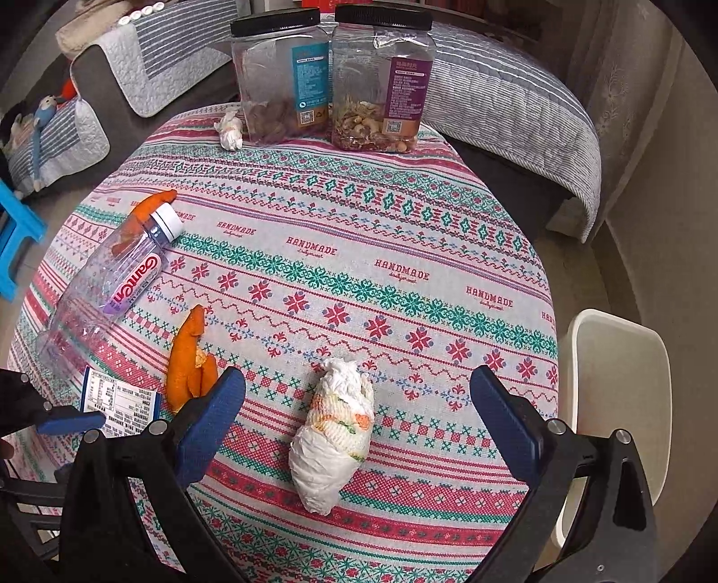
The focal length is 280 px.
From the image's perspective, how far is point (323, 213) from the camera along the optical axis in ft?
0.751

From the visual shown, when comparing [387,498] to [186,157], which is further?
[186,157]

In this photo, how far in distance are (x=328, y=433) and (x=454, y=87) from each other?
14.69 inches

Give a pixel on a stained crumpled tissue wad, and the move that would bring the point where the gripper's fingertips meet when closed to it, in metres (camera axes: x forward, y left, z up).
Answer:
[334, 429], offset (-0.004, 0.013, -0.031)

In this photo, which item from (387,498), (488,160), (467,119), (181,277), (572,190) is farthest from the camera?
(488,160)

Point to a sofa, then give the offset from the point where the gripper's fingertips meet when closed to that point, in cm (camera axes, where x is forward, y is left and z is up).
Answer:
(494,90), offset (11.3, -16.5, 28.7)

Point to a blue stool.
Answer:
(13, 237)

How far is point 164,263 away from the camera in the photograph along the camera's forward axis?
19.4 cm

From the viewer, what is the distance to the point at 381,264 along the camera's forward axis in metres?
0.206

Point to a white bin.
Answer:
(615, 385)

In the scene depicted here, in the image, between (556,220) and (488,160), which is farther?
(556,220)

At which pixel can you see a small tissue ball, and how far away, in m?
(229,130), 0.249 m

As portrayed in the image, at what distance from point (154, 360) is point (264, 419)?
0.322 ft

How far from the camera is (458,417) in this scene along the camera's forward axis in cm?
15.6

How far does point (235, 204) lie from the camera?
229 mm

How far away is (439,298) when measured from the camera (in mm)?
194

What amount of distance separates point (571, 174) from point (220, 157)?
1.399 ft

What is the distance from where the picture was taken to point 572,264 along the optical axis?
567mm

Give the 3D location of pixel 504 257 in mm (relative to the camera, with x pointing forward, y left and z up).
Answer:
(218, -127, 31)

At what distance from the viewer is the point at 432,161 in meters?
0.257

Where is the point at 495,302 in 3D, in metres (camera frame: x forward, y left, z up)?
(0.195, -0.105, -0.008)

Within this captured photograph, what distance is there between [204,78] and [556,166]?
3.327ft
